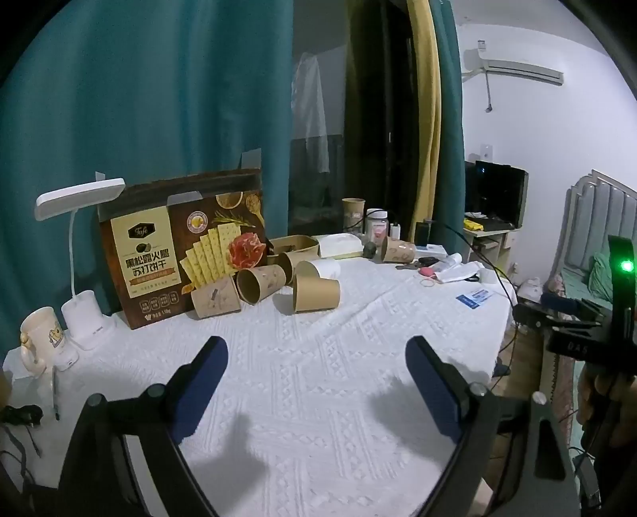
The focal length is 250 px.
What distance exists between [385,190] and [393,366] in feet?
3.417

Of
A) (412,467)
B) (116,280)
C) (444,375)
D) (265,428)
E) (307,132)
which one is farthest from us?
(307,132)

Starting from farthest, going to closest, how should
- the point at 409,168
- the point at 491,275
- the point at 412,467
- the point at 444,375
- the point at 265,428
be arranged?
the point at 409,168, the point at 491,275, the point at 265,428, the point at 412,467, the point at 444,375

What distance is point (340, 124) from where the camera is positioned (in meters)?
1.213

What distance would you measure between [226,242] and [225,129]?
0.903 feet

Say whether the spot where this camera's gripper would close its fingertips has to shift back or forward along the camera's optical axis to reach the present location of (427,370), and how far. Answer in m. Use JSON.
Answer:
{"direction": "back", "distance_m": 0.048}

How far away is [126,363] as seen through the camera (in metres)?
0.286

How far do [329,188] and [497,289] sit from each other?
112.6cm

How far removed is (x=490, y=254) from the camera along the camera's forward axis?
134.8 cm

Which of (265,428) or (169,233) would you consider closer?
(265,428)

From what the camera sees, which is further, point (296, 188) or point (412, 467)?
point (296, 188)

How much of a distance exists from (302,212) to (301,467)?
1.407 meters

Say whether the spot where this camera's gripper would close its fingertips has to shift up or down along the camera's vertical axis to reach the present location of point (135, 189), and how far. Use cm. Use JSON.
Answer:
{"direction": "up", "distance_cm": 17.0}

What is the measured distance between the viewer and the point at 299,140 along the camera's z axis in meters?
1.383

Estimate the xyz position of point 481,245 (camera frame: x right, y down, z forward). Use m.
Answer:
(0.935, -0.145, 1.141)

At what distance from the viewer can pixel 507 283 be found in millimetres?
516

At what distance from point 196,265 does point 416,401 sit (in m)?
0.425

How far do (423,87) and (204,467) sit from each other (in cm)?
135.3

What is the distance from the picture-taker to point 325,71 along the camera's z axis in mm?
1140

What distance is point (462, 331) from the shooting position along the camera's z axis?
14.66 inches

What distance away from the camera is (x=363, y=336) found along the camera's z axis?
38.2 centimetres

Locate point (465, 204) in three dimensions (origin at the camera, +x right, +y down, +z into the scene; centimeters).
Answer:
(105.8, -47.3, 144.5)

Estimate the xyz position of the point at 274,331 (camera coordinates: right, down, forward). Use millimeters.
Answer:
(-67, 101, 395)

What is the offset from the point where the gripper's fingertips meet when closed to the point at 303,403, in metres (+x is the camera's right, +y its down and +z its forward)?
(-0.014, 0.125, 0.134)

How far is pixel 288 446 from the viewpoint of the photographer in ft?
0.684

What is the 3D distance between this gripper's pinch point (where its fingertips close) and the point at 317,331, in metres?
0.273
